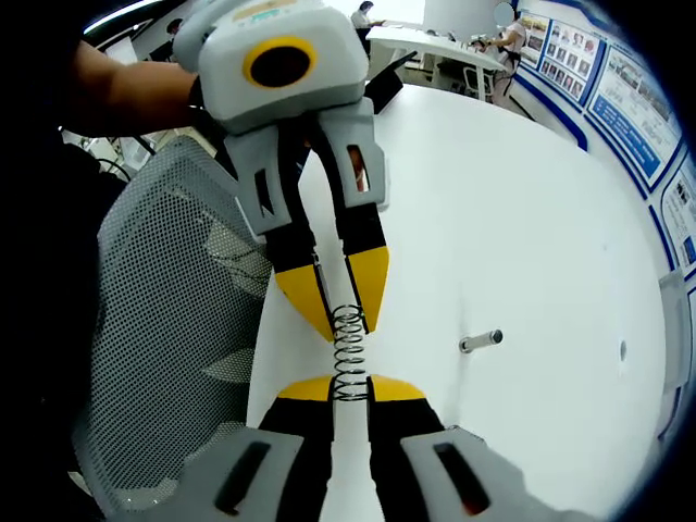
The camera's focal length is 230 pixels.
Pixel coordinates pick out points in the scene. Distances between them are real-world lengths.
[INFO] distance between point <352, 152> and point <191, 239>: 6.7in
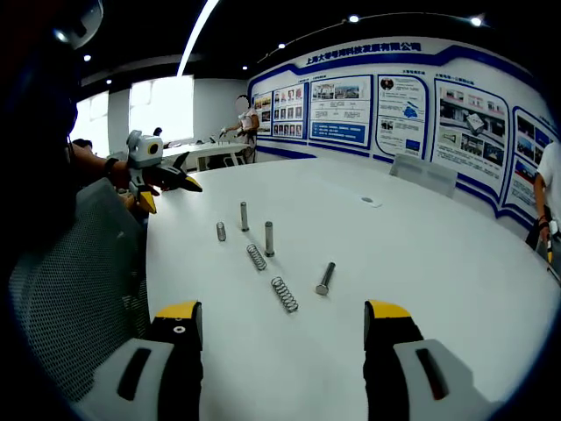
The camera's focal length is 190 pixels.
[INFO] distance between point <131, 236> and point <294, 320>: 14.0in
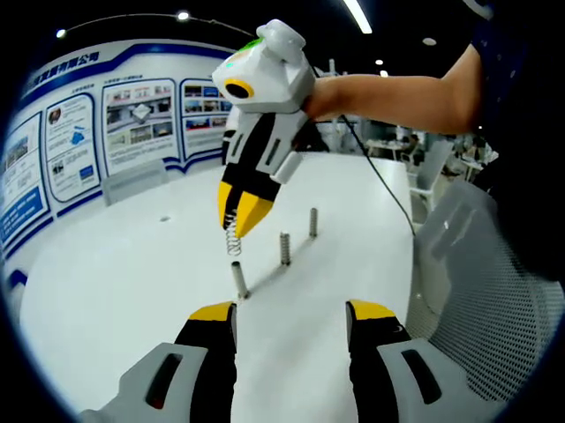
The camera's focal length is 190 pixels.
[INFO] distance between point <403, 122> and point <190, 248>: 16.6in
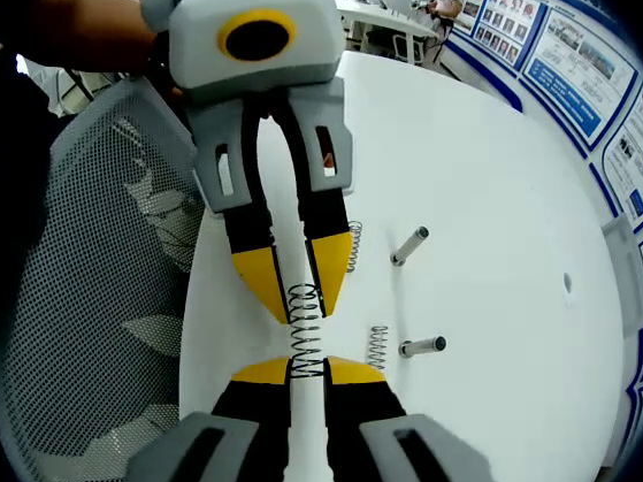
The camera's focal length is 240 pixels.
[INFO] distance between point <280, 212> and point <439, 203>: 8.0in
